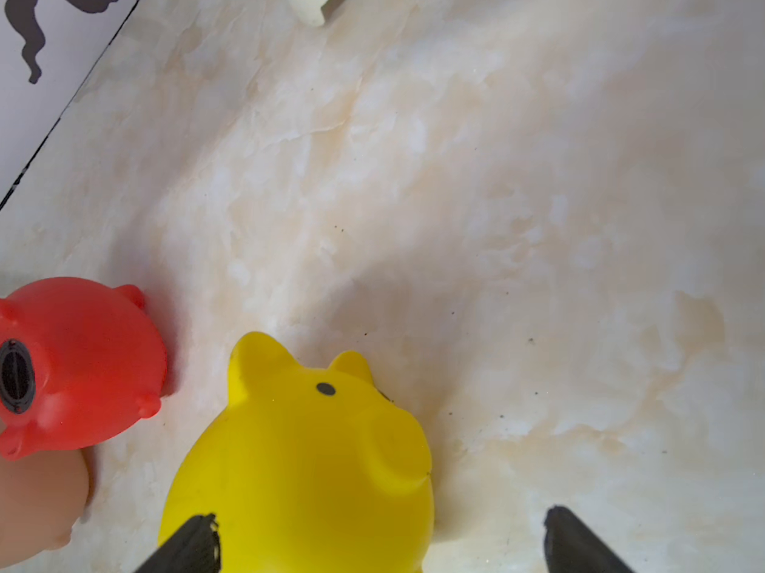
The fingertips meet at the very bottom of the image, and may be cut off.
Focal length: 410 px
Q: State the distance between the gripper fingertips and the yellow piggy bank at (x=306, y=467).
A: 4.7 centimeters
